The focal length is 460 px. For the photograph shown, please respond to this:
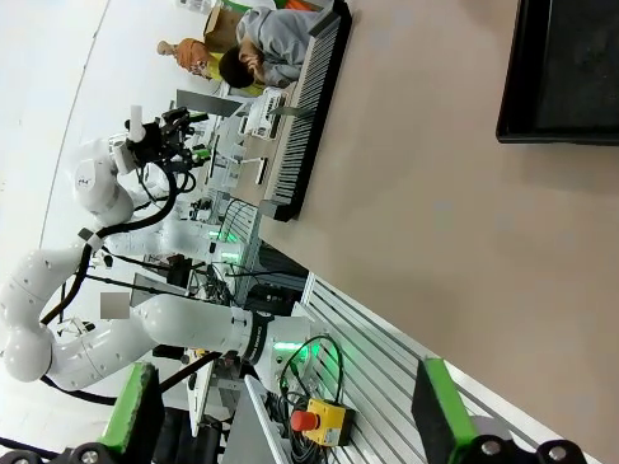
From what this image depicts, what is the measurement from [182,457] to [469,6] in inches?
126.88

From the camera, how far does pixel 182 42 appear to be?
4.416 metres

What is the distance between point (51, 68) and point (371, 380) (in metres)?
4.968

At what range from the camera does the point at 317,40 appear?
3.411 feet

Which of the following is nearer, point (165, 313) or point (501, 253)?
point (501, 253)

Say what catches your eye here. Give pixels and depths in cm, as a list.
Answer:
- tray (516,65): 33.9 cm

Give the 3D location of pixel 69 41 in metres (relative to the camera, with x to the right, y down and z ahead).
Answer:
(-2.593, -2.124, 4.237)

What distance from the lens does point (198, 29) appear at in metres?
4.681

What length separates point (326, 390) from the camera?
917 millimetres

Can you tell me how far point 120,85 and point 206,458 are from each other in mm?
3878

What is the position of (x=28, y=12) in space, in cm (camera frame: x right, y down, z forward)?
(-306.6, -249.2, 399.7)

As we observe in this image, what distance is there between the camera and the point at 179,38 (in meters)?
4.639

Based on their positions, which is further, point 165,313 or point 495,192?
point 165,313

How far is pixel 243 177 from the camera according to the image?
2596 millimetres

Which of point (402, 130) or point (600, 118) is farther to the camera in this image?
point (402, 130)

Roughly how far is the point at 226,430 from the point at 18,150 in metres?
3.784

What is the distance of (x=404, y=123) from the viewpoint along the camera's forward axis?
1.900 feet

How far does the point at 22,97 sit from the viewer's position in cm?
418.5
